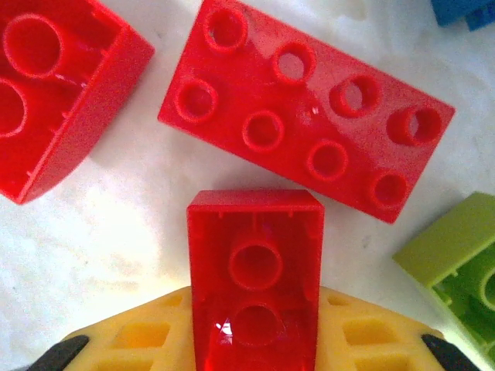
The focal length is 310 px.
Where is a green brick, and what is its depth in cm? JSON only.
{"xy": [456, 255], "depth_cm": 7.8}
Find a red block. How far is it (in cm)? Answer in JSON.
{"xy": [54, 93], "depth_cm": 6.8}
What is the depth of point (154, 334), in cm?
7.0
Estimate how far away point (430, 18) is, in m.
0.084
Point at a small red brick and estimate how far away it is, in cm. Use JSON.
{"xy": [255, 263], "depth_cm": 7.1}
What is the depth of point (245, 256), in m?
0.071
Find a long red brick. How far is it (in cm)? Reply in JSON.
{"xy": [305, 116], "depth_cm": 7.0}
